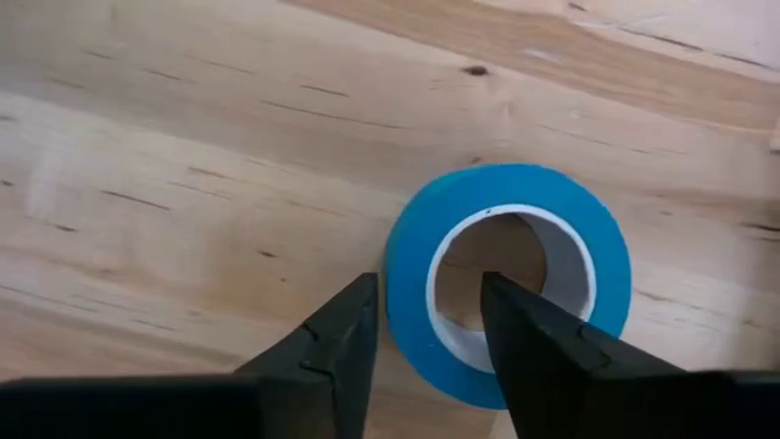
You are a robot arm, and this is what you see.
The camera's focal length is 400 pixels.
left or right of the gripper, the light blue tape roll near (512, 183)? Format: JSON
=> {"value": "right"}
